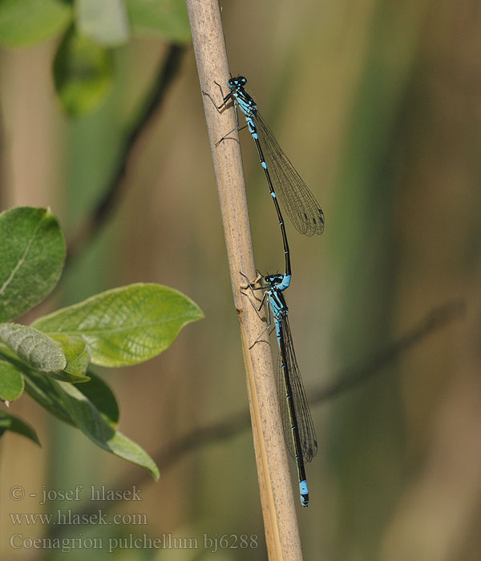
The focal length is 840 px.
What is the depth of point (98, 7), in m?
0.141
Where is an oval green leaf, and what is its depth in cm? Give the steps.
Location: (125, 323)
Opposite edges: (37, 328), (202, 313)
Apparent size = √((202 - 37)² + (328 - 313)²) = 166 px
Physical size ≈ 2.5 cm
Depth = focal length · physical size / apparent size = 840 · 2.5 / 166 = 12.7 cm
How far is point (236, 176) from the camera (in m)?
0.117
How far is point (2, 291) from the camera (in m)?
0.121
